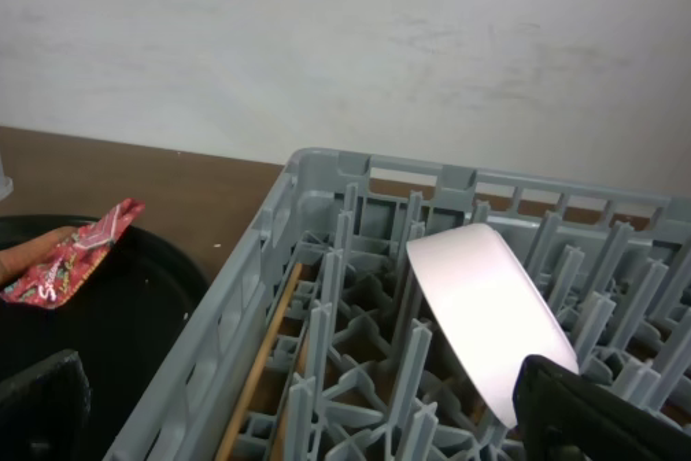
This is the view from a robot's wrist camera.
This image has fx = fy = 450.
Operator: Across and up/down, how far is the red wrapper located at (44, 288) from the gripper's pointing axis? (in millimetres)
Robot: left: 207, down: 136
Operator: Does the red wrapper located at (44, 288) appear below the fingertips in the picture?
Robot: no
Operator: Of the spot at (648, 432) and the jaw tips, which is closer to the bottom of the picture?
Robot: the spot at (648, 432)
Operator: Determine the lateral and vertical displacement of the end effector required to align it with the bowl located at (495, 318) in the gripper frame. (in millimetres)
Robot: right: 102, down: 72
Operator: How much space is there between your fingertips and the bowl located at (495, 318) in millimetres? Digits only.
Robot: 168
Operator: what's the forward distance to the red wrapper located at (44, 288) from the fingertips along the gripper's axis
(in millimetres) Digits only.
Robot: 230
